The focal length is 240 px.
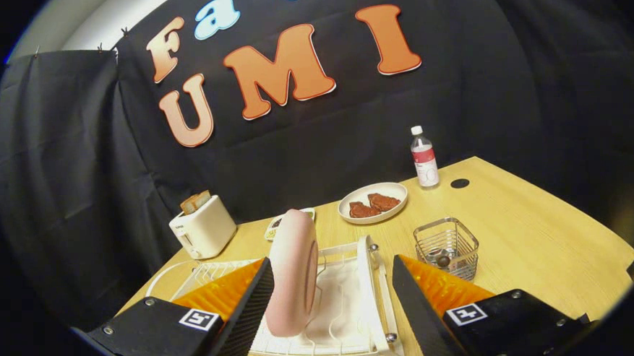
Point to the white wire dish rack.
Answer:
[358, 320]

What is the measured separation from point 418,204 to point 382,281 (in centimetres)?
29.6

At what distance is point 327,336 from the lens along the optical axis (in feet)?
0.83

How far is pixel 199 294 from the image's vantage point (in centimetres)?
9.7

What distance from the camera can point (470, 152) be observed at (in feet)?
2.32

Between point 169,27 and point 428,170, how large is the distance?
1.25 metres

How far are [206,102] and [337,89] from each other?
1.665ft

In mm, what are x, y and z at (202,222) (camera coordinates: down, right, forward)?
(148, -329, 613)

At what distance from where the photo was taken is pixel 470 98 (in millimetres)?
637

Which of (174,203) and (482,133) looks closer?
(482,133)

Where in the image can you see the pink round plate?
[292,270]

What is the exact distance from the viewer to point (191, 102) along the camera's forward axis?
819 mm

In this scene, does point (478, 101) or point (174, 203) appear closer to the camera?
point (478, 101)

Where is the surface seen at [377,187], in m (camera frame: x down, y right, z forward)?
(0.035, 0.184, 0.714)

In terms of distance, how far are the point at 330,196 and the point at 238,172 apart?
0.37 m

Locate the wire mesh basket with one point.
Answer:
[447,247]

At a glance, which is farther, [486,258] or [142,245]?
[142,245]

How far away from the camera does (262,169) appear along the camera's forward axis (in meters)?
0.87

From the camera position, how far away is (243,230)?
774 mm

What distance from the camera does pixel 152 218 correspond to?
907mm
